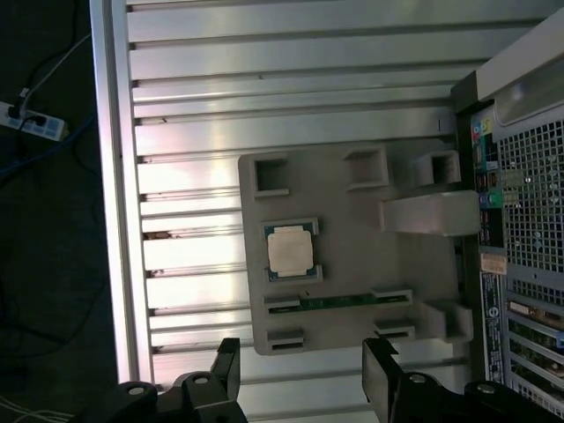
Input: 90cm: is the point at [461, 67] farther than that from the camera?
Output: No.
Input: Which is closer to the camera if you compare the point at [411, 186] and the point at [28, 278]?
Output: Out of the point at [411, 186] and the point at [28, 278], closest to the camera is the point at [411, 186].
Input: What's the distance to the point at [194, 25] from the camera position? Roughly is fine.
Output: From the lens, the point at [194, 25] is about 36cm away.
Input: In this picture, how far from the camera is the point at [63, 256]? Roughly is fine.
Output: The range from the camera to the point at [63, 256] is 116cm.
Input: From the camera, how far is the point at [336, 188]? Roughly is fine.
Output: From where the picture was taken, the point at [336, 188] is about 36cm away.
